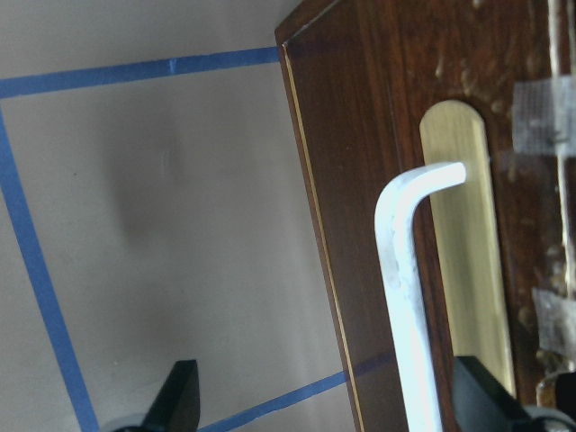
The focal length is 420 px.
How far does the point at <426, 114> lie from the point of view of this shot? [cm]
Approximately 15.4 centimetres.
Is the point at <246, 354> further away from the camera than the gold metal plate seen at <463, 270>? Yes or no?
Yes.
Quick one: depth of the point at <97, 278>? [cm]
Approximately 25.2 centimetres.
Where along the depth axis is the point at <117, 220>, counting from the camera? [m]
Approximately 0.252 metres.
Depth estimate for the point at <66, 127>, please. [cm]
Approximately 23.7 centimetres.
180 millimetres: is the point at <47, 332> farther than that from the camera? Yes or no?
Yes.
